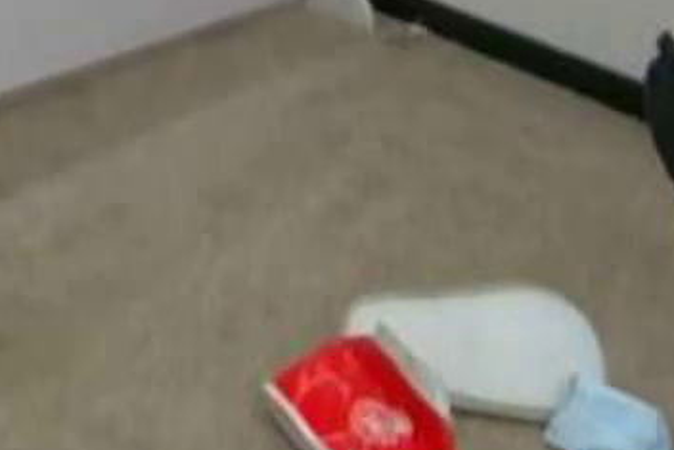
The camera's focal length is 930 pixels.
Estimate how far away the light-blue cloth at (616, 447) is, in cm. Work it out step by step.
Physical size: about 9.6 cm
Endpoints: (554, 447), (669, 447)
Size in the image = 669 - 554 = 115 px
Depth = focal length * physical size / size in the image = 930 * 9.6 / 115 = 77.6 cm
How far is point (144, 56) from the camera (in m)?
1.396
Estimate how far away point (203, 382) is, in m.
0.812
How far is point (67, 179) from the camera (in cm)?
106.5
